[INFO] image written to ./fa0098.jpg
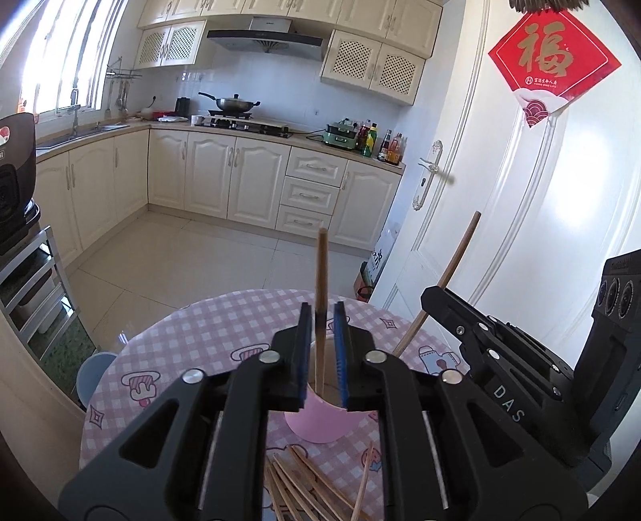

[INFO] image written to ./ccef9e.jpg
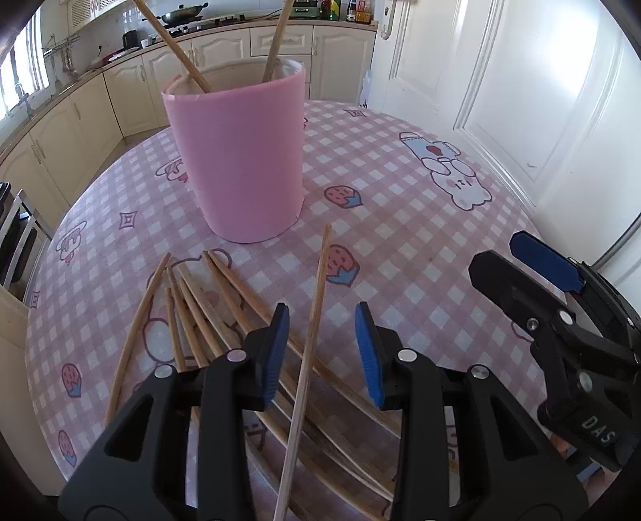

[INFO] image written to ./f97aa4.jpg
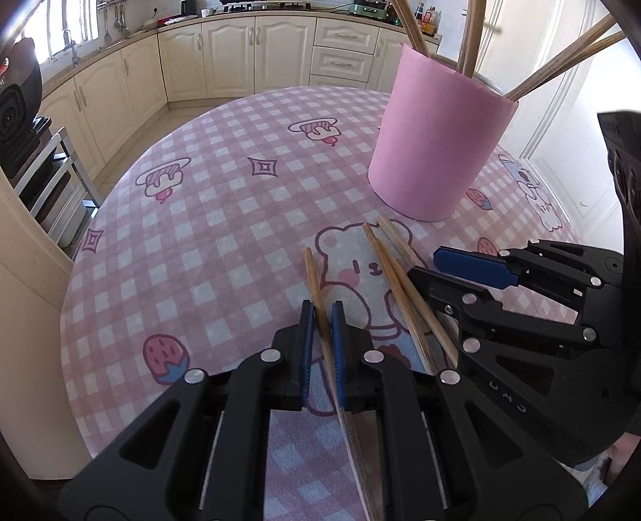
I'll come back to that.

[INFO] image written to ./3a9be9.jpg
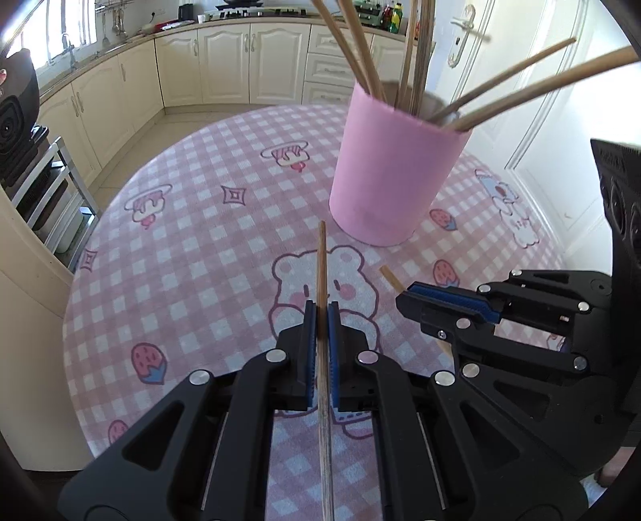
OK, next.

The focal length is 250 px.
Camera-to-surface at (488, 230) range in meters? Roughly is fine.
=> 0.2
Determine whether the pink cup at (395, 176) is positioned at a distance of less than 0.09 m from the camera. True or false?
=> False.
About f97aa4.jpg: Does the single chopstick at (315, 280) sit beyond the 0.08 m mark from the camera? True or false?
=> True.
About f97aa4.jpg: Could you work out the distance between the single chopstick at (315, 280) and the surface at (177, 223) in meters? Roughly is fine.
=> 0.1
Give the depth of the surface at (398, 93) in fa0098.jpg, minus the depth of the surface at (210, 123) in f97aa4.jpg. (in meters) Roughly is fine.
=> 1.4
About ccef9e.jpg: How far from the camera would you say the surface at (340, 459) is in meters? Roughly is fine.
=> 0.1
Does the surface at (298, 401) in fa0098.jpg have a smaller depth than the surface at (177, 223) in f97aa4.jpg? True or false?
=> True.
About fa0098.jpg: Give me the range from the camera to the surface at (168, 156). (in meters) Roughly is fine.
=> 1.6
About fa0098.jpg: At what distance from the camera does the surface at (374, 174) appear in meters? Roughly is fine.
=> 1.7
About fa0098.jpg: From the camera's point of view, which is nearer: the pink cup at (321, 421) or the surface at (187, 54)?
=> pink cup at (321, 421)
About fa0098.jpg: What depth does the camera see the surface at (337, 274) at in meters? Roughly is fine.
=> 1.7
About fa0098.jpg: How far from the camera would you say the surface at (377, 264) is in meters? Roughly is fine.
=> 1.3
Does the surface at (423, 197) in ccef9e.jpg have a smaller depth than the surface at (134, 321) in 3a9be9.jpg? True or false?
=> False.
